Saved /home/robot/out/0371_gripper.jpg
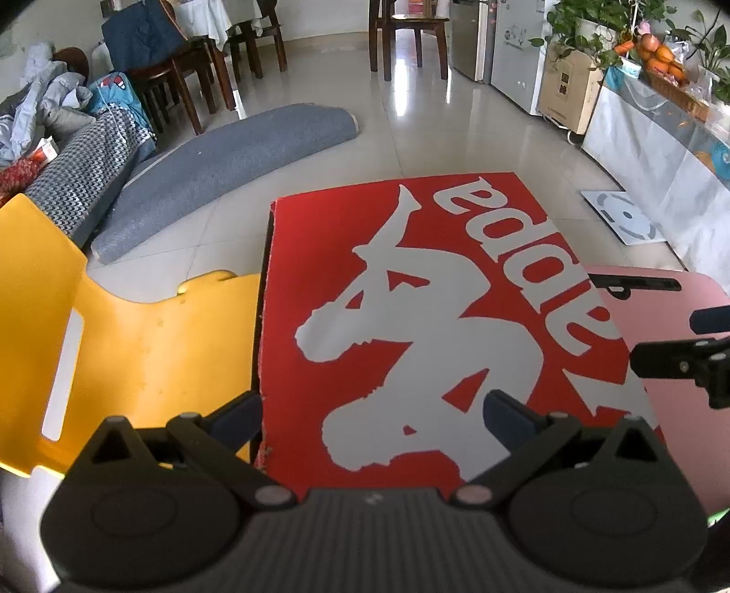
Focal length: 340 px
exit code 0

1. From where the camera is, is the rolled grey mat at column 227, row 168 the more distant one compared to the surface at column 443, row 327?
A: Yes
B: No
A
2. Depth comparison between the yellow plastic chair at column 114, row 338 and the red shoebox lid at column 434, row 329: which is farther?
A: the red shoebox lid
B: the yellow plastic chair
B
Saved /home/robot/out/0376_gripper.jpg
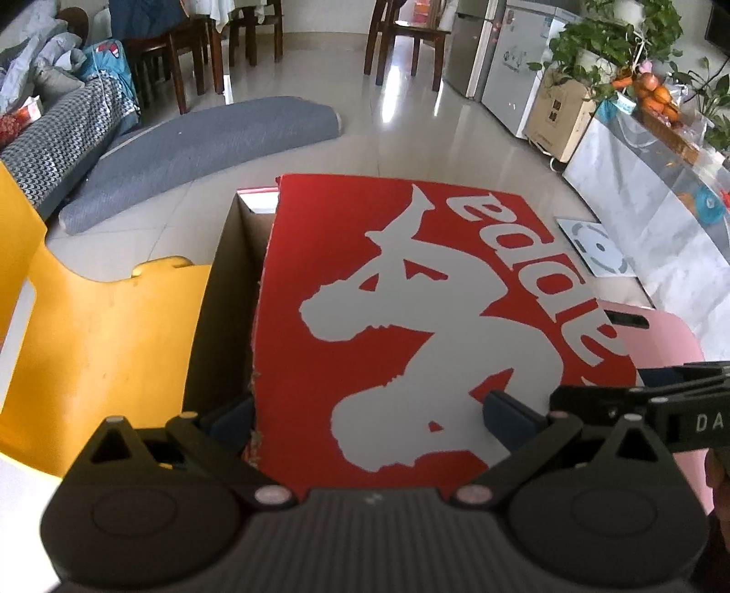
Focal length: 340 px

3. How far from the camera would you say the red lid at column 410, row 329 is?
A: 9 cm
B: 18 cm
B
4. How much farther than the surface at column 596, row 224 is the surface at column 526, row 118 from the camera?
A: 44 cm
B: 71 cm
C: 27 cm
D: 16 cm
C
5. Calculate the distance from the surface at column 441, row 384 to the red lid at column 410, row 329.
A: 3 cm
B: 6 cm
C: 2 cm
A
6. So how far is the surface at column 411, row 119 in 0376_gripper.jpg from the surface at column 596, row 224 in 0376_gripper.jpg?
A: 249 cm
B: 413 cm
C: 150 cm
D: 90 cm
D
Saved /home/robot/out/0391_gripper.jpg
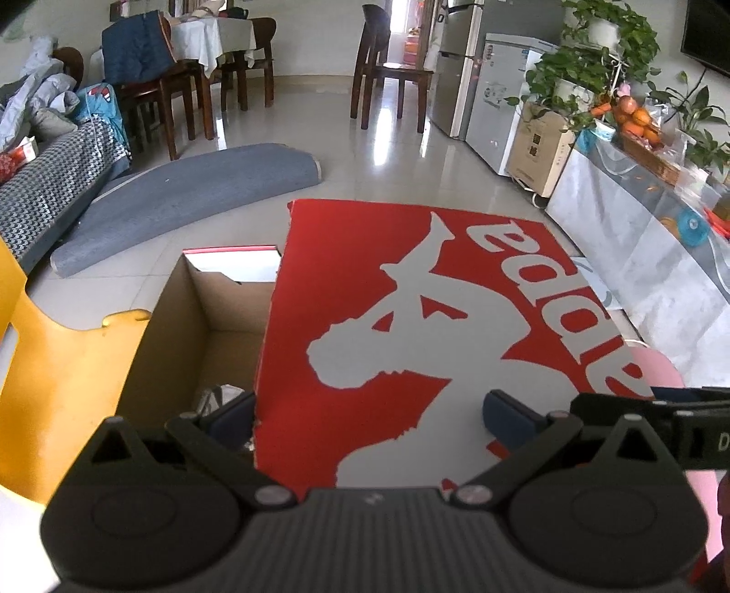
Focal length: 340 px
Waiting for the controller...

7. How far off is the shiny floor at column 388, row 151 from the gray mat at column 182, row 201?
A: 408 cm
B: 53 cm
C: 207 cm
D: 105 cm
D
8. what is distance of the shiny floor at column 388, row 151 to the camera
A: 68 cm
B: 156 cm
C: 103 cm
B
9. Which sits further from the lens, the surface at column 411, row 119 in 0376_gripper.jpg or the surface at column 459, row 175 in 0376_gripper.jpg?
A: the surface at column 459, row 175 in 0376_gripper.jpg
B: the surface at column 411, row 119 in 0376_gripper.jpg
B
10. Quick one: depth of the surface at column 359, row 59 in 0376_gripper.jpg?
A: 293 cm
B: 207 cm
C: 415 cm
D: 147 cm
B
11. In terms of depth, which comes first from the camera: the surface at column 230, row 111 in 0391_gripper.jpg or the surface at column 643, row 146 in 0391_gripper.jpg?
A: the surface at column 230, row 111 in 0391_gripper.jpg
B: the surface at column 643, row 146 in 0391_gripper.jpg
B
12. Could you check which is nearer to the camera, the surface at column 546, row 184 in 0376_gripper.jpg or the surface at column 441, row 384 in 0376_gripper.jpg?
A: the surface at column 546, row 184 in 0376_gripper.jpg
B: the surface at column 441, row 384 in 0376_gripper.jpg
B
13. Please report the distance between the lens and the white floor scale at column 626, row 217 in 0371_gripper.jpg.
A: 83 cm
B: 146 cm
A
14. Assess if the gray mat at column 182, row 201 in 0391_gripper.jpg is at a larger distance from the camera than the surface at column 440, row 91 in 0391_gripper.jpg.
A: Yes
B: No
B
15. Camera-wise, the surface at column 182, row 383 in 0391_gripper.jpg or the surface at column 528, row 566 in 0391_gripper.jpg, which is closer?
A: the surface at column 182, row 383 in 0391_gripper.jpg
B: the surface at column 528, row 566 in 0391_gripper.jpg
B
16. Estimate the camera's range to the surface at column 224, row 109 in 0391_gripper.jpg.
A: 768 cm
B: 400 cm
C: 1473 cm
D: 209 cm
D
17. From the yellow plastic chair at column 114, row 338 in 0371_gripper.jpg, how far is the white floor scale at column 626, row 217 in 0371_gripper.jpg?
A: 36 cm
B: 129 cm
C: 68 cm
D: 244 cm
B
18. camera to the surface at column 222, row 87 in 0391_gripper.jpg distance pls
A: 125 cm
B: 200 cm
B
